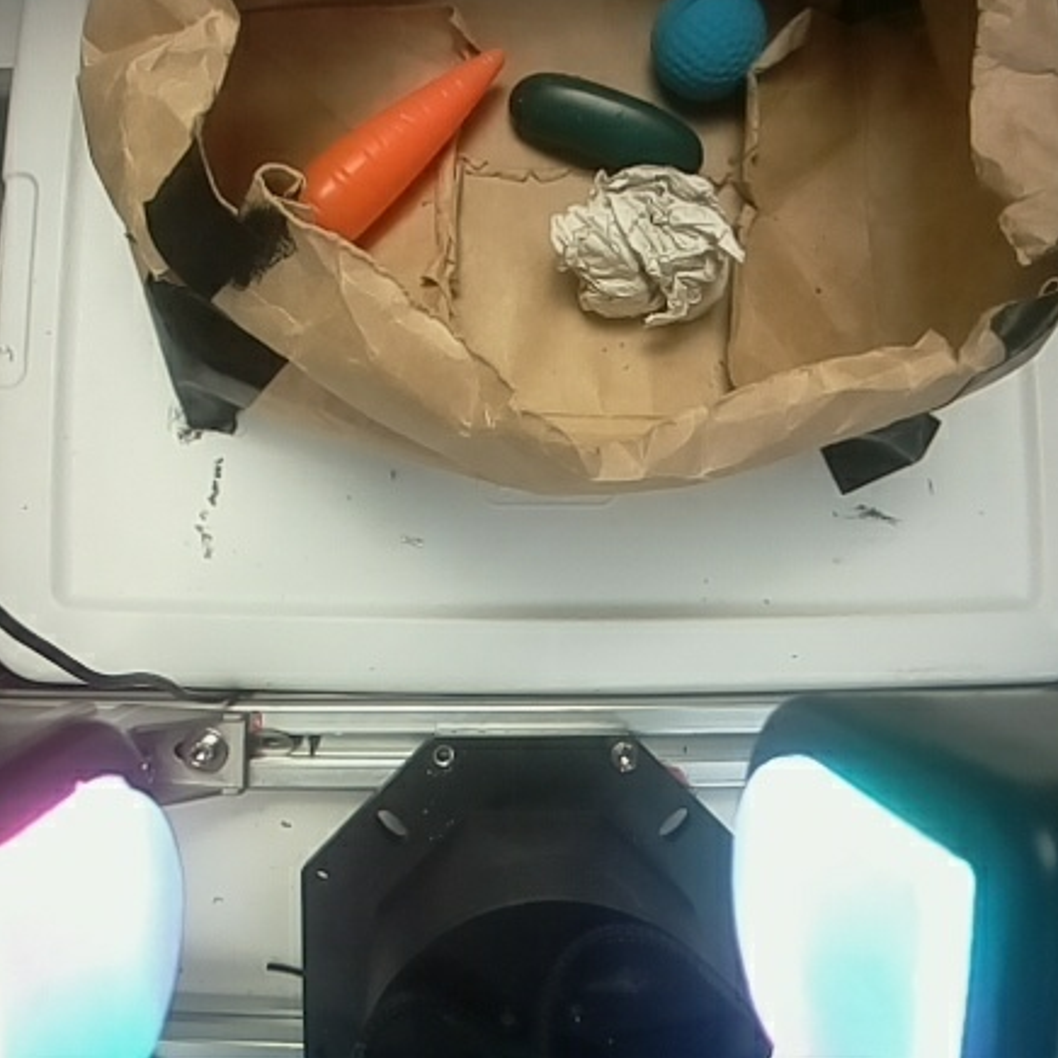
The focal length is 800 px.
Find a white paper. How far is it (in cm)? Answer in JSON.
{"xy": [651, 243], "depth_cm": 25.5}
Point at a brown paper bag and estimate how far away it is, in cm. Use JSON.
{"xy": [416, 360], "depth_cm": 16.2}
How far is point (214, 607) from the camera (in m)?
0.284
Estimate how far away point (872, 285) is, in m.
0.285
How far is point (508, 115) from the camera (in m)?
0.294
